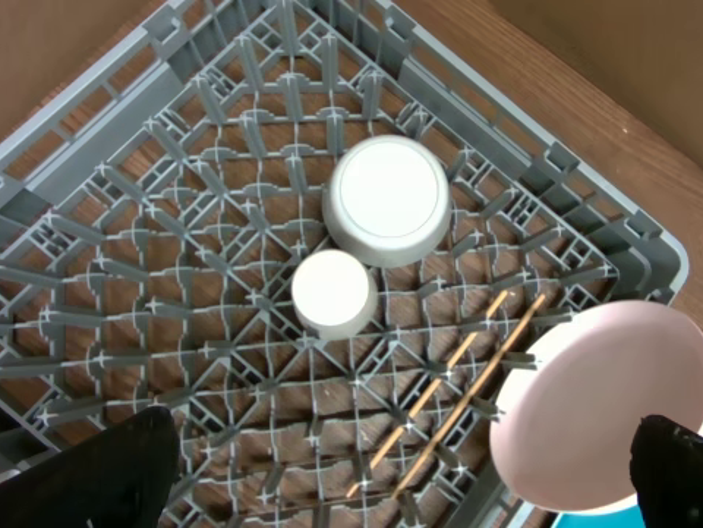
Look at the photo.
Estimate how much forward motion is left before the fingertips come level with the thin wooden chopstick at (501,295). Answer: 34.3 cm in the pointing direction.
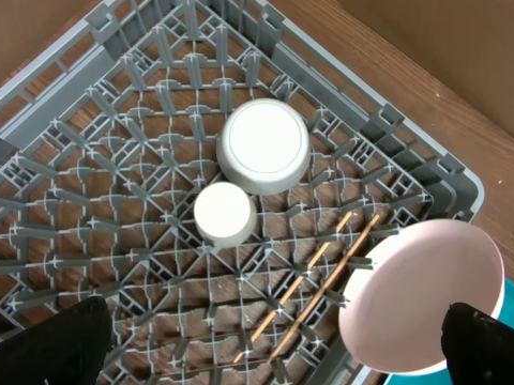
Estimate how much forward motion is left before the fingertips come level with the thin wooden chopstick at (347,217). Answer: 33.8 cm in the pointing direction.
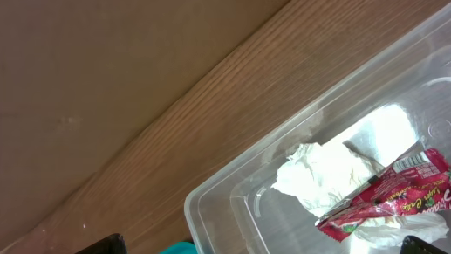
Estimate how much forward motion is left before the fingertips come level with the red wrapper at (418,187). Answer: 14.0 cm in the pointing direction.
